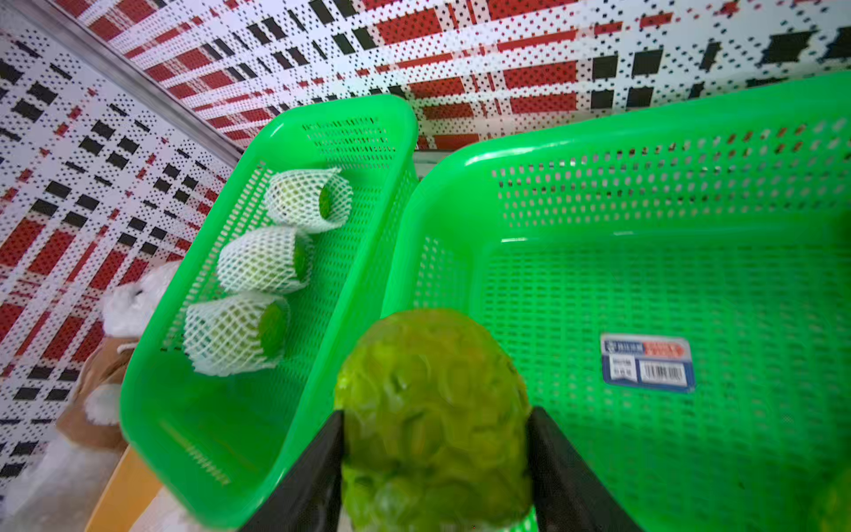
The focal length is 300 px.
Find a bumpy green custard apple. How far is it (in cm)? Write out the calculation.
Location: (430, 396)
Opposite edges: (344, 424), (528, 416)
Span in the image = √((528 - 344)² + (424 - 416)²) = 184 px
Physical span ≈ 5.3 cm
Depth = focal length · physical span / span in the image = 300 · 5.3 / 184 = 8.6 cm
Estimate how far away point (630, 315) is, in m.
0.23
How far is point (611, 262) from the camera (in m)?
0.25
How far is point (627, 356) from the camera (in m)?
0.22
